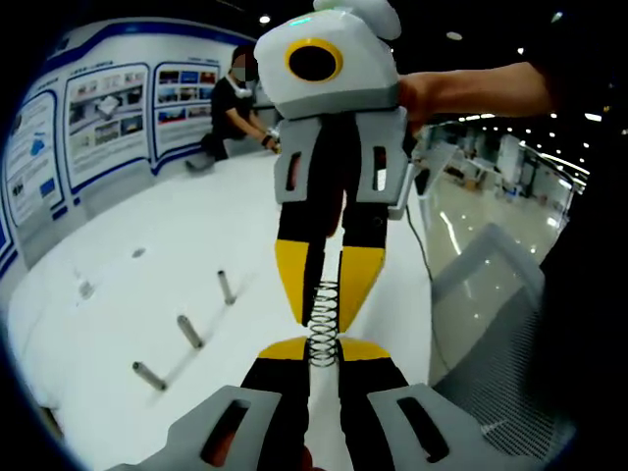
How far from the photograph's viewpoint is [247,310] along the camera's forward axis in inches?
10.86

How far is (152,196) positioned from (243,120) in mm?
861

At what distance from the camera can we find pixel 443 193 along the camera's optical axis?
12.172 feet

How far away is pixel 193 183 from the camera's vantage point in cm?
79.4

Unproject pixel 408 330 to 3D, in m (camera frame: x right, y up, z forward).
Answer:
(0.129, -0.127, 0.255)

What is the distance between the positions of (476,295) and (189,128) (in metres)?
2.700

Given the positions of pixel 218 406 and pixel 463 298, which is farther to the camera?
pixel 463 298

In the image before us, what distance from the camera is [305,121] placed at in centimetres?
11.7

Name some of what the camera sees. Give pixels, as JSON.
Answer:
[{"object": "spring", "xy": [322, 332]}]

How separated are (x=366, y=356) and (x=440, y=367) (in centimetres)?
22.8

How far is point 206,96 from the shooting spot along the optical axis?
1.815 meters

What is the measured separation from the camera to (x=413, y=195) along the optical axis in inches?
30.08

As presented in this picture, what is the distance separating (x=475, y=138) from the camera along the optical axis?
4344mm

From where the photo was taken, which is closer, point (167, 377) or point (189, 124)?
point (167, 377)

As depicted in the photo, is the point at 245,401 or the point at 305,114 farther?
the point at 305,114

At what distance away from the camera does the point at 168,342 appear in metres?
0.204

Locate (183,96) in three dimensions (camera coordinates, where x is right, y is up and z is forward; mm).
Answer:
(-1473, 1589, 1532)

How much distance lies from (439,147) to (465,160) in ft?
15.583
